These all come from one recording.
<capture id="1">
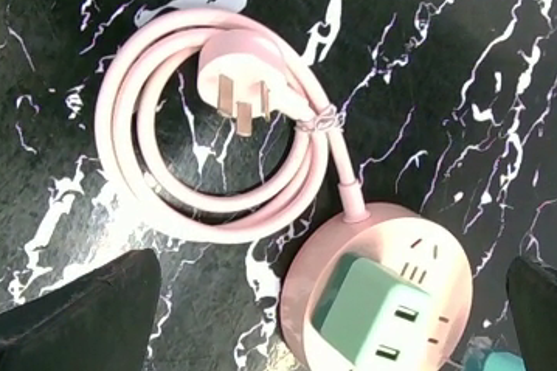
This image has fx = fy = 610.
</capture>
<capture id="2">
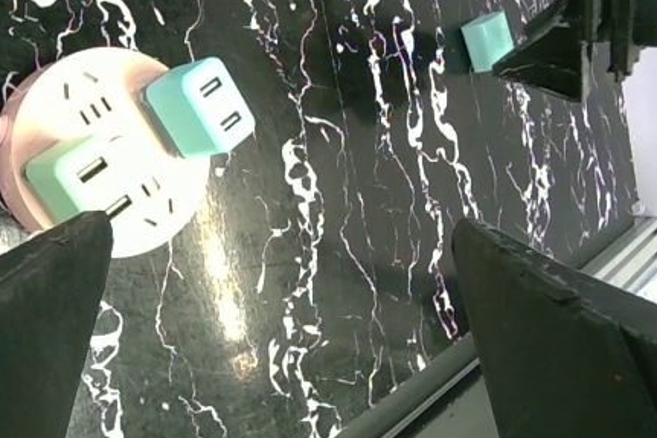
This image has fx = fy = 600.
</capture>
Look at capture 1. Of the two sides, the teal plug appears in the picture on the right.
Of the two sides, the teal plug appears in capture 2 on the right.
